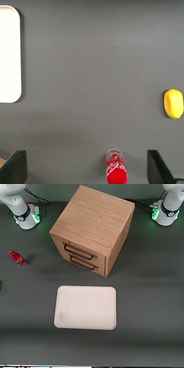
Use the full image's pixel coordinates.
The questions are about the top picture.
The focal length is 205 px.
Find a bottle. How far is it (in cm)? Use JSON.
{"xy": [116, 180], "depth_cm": 46.7}
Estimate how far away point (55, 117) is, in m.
0.596
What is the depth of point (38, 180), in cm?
62.0
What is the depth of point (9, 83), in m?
0.582
